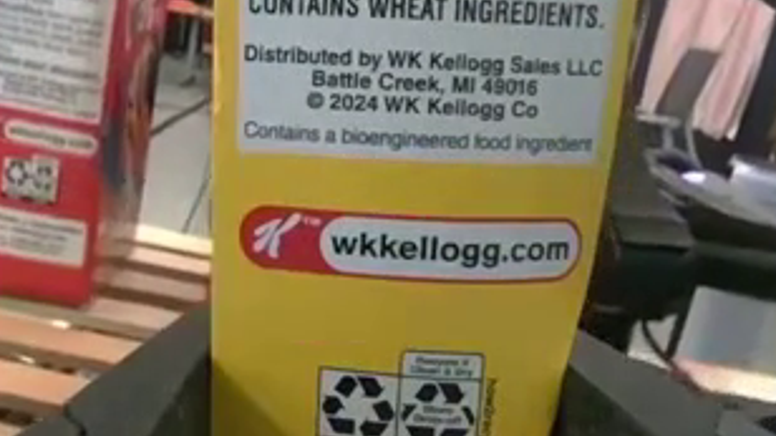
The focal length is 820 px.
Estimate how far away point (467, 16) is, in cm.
7.7
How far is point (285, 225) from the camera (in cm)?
8.2
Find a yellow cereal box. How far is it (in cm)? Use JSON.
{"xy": [424, 190], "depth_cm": 8.1}
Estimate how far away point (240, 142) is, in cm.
8.0
